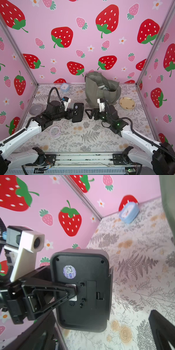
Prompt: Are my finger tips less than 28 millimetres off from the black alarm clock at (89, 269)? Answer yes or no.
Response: No

